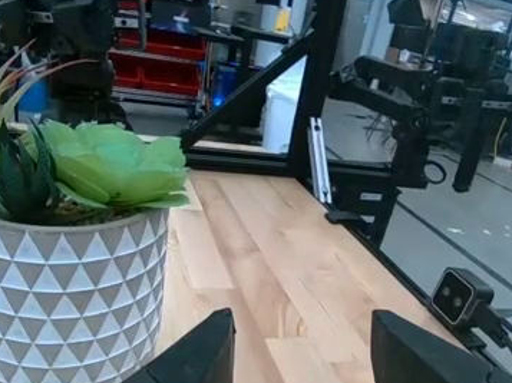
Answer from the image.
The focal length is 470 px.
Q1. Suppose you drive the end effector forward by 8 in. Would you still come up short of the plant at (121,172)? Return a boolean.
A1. false

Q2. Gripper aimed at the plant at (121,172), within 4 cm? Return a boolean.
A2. false

